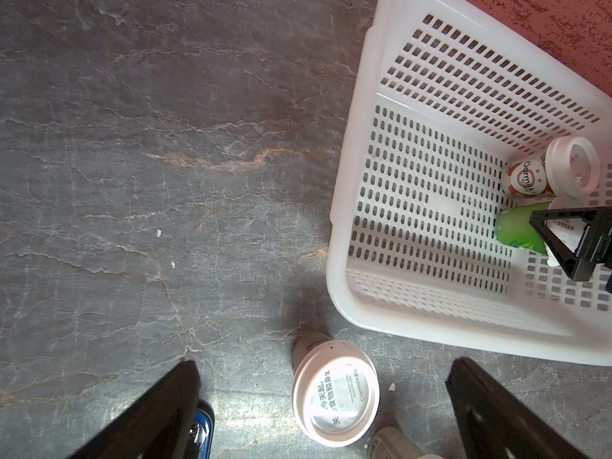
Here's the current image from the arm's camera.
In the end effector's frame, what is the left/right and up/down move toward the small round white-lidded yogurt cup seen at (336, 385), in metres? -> 0.010 right, 0.118 down
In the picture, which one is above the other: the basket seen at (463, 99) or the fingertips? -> the basket seen at (463, 99)
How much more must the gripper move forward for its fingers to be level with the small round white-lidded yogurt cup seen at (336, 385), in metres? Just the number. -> 0.073
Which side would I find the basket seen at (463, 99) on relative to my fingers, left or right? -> right
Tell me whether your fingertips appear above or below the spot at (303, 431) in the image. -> above
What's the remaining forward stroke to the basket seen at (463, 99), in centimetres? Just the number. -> 26.8
